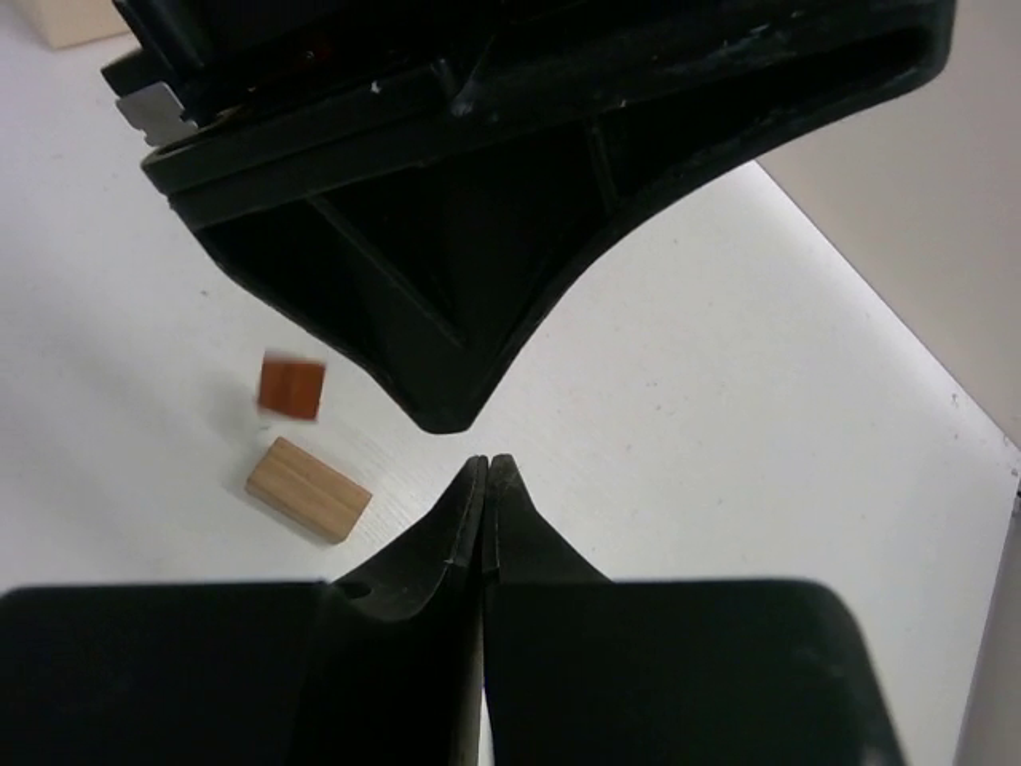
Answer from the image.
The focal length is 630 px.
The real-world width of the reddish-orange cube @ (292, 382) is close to 1.3 inches.
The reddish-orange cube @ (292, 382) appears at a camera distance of 14.4 inches.
